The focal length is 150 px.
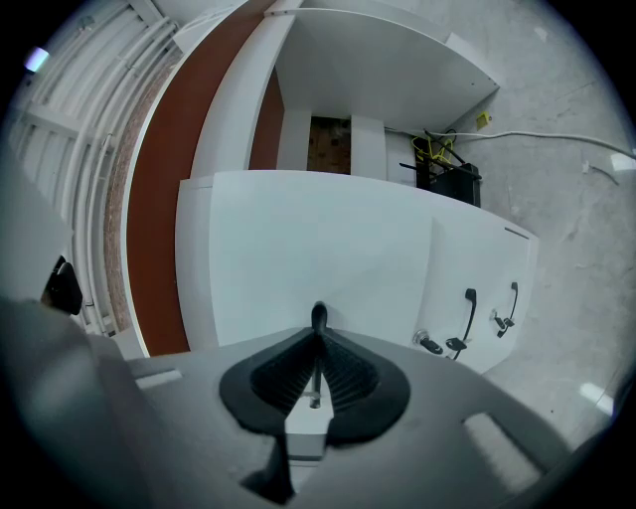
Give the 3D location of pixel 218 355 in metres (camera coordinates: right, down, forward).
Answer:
(-0.049, 0.051, 0.061)

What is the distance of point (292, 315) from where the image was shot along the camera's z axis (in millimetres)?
119

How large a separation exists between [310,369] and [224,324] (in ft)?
0.28

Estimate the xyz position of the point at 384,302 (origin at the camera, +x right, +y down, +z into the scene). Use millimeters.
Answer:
(59, 41, 121)

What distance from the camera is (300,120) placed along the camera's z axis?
57.2 centimetres

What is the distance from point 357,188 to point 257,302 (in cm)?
12.5

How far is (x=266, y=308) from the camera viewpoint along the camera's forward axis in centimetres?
11.9

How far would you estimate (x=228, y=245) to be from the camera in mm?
115

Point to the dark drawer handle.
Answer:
[318,316]

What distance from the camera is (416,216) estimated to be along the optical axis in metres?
0.12

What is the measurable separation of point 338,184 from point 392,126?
842 millimetres

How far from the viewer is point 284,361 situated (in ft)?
0.22

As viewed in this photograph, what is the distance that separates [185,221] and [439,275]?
0.30 metres

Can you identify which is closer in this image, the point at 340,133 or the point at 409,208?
the point at 409,208

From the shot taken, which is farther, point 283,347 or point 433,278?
point 433,278

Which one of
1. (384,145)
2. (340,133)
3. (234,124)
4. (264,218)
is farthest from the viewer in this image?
(340,133)

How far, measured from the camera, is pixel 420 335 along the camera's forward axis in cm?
14.7

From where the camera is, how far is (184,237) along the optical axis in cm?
14.7
